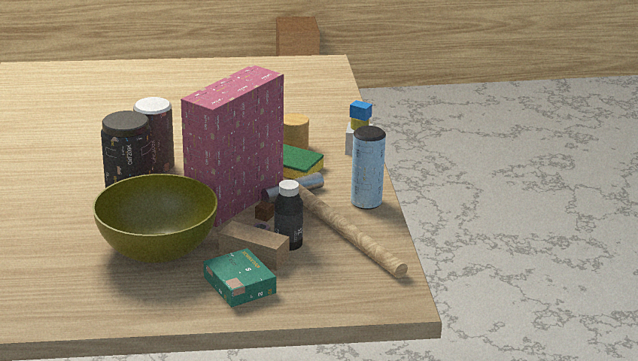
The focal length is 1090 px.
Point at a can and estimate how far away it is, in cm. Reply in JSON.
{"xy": [159, 131], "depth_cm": 187.2}
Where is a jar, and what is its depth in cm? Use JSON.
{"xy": [126, 146], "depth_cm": 177.1}
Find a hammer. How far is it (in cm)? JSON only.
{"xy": [339, 222], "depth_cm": 173.7}
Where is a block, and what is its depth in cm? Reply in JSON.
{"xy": [360, 110], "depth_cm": 196.1}
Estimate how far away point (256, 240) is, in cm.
165.6
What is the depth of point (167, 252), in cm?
161.0
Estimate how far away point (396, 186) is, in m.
3.853
